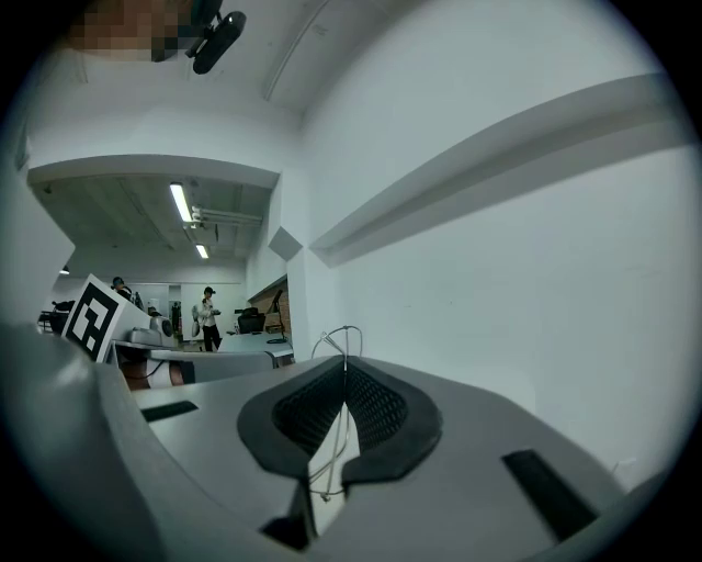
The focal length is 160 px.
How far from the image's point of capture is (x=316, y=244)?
105.5 cm

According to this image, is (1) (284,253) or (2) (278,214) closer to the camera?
(2) (278,214)

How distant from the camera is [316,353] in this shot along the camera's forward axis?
995mm

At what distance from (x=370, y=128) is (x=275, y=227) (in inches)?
34.02

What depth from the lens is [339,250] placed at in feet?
3.542

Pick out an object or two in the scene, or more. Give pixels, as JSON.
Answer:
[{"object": "glasses", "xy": [340, 335]}]

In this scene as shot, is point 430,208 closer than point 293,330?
Yes

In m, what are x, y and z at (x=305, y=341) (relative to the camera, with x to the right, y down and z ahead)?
(-0.300, 0.426, 1.041)

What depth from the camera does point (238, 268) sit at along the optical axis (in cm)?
557.2

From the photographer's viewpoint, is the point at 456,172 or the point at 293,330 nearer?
the point at 456,172

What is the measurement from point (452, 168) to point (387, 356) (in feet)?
2.719

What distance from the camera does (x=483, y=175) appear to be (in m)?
0.417

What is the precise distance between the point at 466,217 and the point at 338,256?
2.537 feet

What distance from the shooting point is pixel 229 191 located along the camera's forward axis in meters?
2.513

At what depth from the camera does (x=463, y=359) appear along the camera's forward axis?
18.99 inches

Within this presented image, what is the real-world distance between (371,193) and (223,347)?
69.18 inches

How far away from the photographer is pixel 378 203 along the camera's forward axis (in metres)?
0.659

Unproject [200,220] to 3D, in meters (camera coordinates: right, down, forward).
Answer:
(-2.796, -1.073, 2.363)
